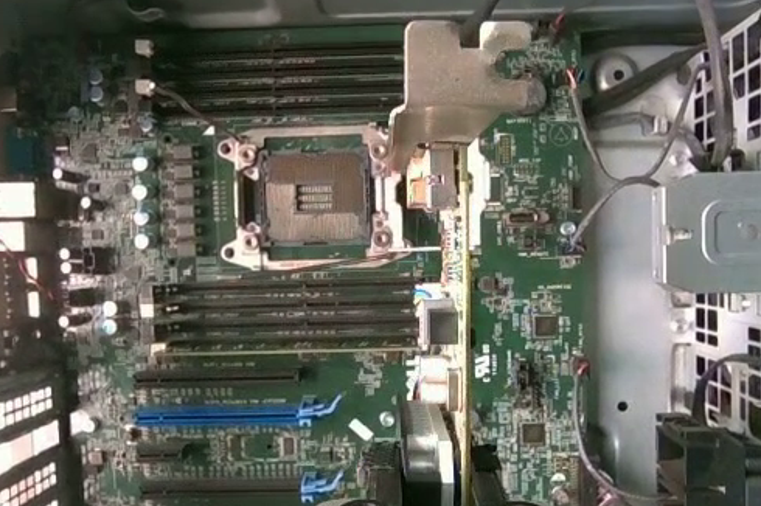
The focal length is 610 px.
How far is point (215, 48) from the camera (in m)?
0.325
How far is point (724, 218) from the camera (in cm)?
24.6
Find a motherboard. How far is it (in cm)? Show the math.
Location: (271, 287)
Endpoints: (58, 311), (584, 278)
Size in the image = √((584 - 58)² + (311 - 278)²) = 527 px
Actual size ≈ 28.6 cm
Distance from the camera = focal length · actual size / size in the image = 610 · 28.6 / 527 = 33.1 cm
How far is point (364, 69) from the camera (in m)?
0.323
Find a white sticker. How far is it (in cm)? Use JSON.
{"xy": [361, 430], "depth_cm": 33.4}
